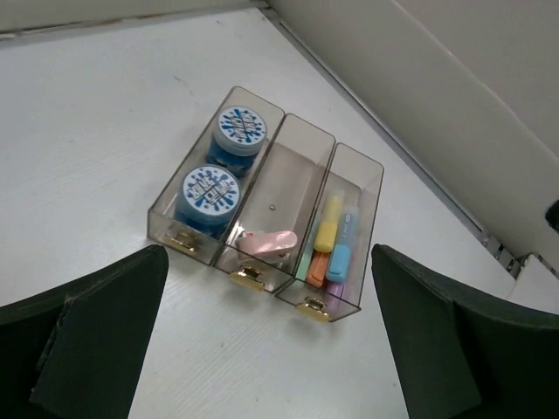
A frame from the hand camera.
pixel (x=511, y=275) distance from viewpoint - 0.567 m.
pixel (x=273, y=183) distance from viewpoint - 0.476 m.
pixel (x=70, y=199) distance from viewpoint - 0.366 m.
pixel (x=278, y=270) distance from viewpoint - 0.342 m.
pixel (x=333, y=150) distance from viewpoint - 0.464 m.
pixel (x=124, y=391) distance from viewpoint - 0.110 m.
